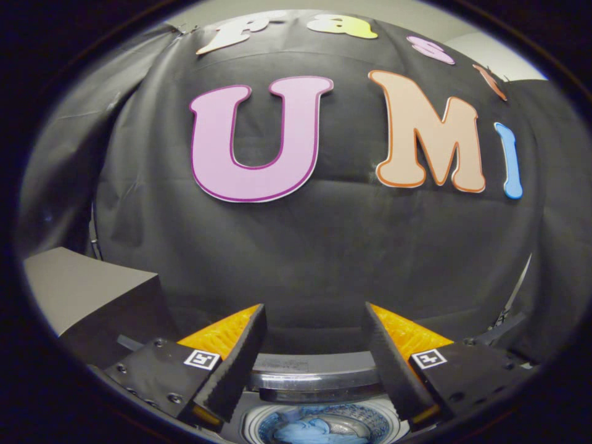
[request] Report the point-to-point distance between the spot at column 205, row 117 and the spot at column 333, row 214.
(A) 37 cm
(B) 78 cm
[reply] A
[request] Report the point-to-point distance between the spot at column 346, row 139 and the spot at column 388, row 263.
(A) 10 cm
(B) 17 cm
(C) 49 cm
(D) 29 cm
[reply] D
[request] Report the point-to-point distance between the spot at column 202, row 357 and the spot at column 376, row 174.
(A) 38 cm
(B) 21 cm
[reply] A
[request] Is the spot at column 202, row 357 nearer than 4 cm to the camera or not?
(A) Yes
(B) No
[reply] B
